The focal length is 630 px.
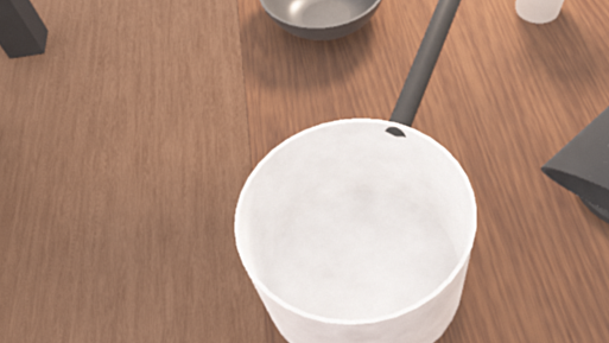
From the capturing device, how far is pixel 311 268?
0.62 meters

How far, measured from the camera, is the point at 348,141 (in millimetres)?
598

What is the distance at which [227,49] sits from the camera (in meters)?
2.00

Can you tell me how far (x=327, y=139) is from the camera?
1.941ft

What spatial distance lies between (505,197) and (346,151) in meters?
0.18

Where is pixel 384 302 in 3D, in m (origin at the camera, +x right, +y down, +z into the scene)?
(0.075, 0.123, 0.585)

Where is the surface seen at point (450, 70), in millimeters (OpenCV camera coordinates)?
(178, -124, 756)

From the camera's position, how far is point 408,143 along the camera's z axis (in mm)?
575

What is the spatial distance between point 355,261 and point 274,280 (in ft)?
0.26

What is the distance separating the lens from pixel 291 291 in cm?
60.6

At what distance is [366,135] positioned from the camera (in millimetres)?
590

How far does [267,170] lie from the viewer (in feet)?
1.88

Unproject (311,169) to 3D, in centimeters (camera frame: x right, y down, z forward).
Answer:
(0.7, -0.2, 61.6)

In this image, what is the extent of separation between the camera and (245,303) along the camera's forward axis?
1.48m
